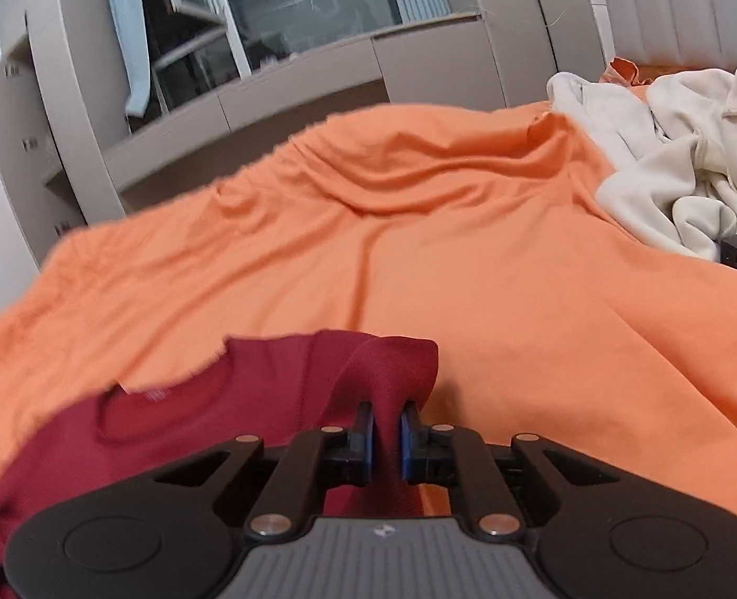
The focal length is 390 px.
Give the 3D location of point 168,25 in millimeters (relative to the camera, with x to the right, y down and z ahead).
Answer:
(-1199, -1623, 1646)

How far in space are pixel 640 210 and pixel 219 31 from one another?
2.435 meters

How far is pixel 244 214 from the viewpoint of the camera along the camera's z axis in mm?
712

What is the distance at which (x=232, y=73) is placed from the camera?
1.993 meters

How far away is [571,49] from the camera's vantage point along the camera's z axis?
1262 mm

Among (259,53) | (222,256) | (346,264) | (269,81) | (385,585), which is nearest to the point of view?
(385,585)

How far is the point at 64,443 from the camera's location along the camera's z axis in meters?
0.283

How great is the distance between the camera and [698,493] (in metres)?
0.108

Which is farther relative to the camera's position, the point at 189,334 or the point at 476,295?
the point at 189,334

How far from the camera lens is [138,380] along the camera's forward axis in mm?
380

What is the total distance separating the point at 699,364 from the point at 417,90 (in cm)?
154.9

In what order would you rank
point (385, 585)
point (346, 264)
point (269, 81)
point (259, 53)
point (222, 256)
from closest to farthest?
point (385, 585) < point (346, 264) < point (222, 256) < point (269, 81) < point (259, 53)

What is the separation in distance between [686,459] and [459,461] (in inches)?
5.42

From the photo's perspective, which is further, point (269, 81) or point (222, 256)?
point (269, 81)

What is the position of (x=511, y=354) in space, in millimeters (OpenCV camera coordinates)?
(77, 30, 201)

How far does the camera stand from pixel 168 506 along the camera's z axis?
0.055 m

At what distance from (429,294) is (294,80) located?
1.469 metres

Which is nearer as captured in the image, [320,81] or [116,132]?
[320,81]

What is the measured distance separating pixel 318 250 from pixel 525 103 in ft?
4.518

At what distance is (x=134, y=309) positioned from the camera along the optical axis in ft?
1.919

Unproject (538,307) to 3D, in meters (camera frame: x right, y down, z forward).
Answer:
(0.101, 0.004, 0.217)

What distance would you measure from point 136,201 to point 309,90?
107.2cm

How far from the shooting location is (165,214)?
938mm
